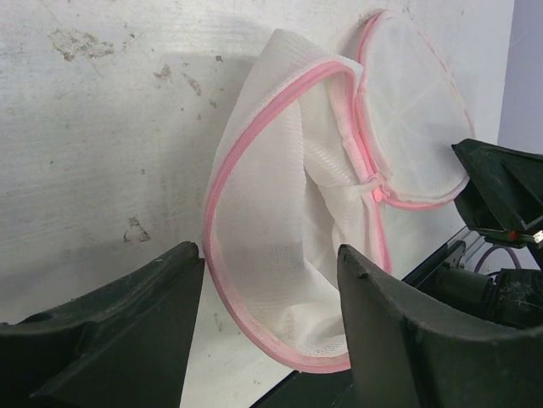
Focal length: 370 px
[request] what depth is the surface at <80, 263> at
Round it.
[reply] 15 centimeters
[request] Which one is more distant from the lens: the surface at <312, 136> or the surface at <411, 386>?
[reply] the surface at <312, 136>
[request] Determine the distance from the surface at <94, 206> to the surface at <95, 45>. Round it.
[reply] 6 centimeters
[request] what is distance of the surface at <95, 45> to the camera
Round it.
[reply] 15 centimeters
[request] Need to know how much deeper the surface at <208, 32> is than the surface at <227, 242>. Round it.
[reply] 3 centimeters
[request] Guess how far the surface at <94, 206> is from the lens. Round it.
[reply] 16 centimeters
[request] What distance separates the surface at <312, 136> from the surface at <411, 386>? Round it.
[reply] 17 centimeters
